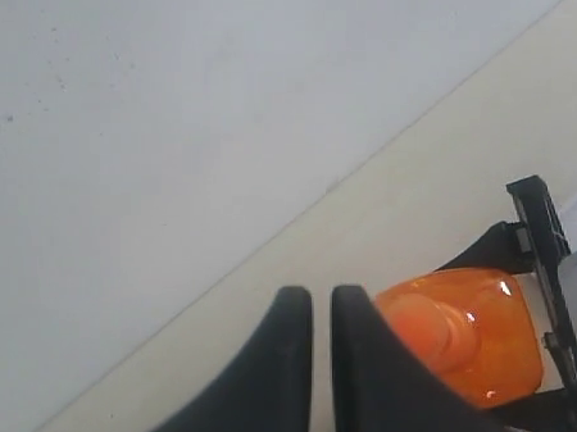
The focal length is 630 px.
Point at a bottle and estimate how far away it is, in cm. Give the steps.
Position in the image: (480, 332)
Opposite edges: (440, 270), (485, 407)
Size in the image = sqrt((485 - 440)^2 + (407 - 270)^2) = 144 px
True size: about 7.6 cm
Depth = focal length * true size / size in the image = 630 * 7.6 / 144 = 33.2 cm
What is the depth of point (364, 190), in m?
0.699
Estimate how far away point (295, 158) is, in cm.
64.9
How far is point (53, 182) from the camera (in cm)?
47.4
